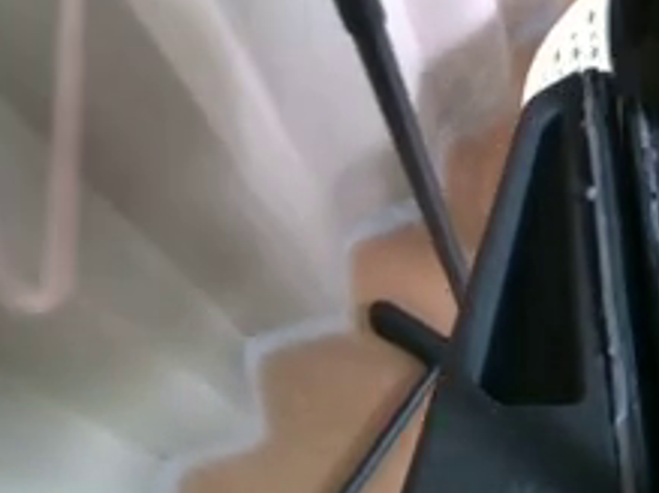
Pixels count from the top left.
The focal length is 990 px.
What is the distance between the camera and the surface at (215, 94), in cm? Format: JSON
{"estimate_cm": 93.8}
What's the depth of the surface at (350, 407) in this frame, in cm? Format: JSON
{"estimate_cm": 130.7}
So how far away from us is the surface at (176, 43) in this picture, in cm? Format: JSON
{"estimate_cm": 85.9}
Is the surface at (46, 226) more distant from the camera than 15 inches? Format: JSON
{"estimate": true}
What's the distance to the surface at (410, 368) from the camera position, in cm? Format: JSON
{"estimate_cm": 130.4}
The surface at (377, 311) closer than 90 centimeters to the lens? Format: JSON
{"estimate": false}
